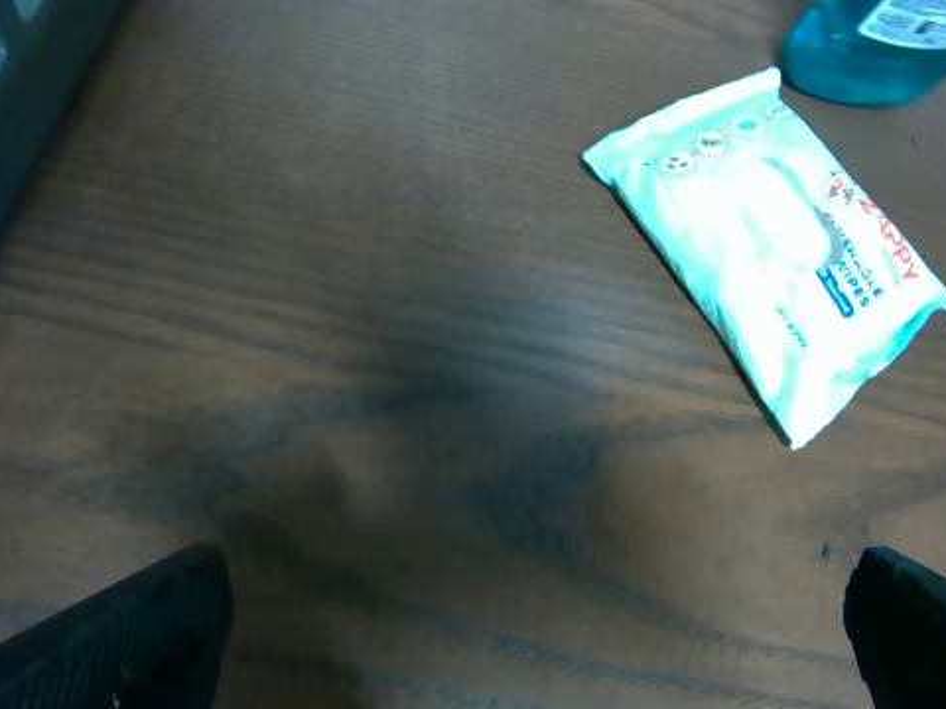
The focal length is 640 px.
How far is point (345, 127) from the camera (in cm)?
22.6
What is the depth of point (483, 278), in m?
0.215
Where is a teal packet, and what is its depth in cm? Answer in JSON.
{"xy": [816, 292], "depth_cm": 20.3}
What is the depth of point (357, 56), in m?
0.240
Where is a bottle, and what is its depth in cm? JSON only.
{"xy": [874, 50], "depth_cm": 26.7}
